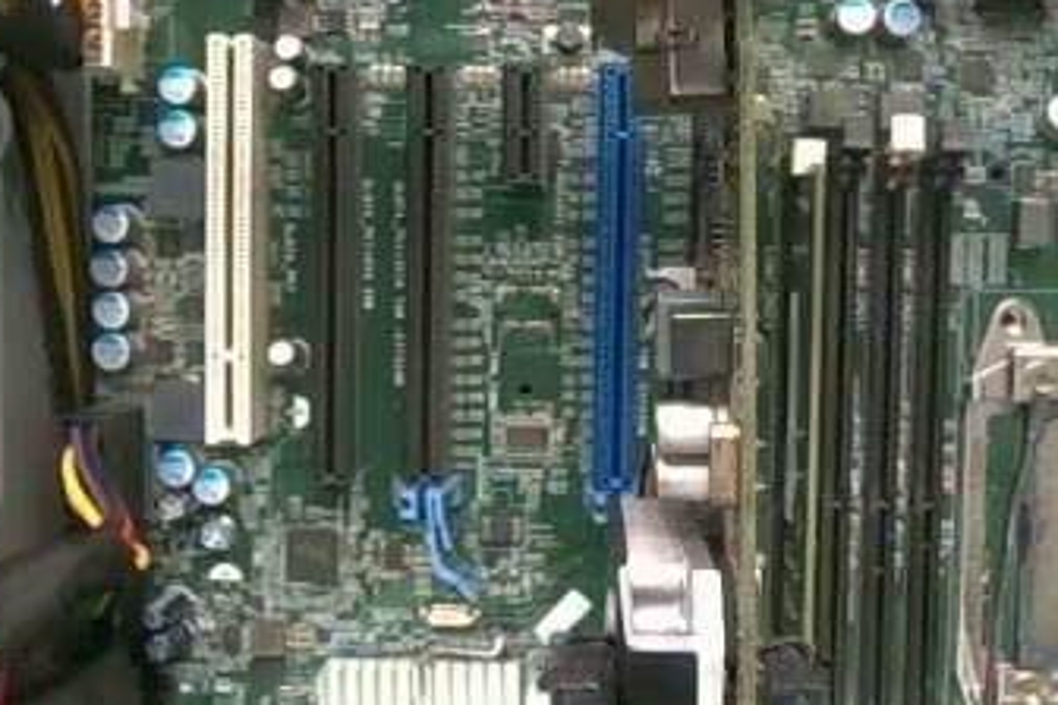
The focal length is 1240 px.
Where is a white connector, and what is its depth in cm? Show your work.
Position in the image: (234, 231)
Edges: (237, 36), (237, 442)
Apparent span = 442 − 36 = 406 px
Actual span ≈ 8.5 cm
Distance from the camera = focal length × actual span / apparent span = 1240 × 8.5 / 406 = 26.0 cm
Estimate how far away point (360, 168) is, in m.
0.271
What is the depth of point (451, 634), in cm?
27.6
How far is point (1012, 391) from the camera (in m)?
0.273
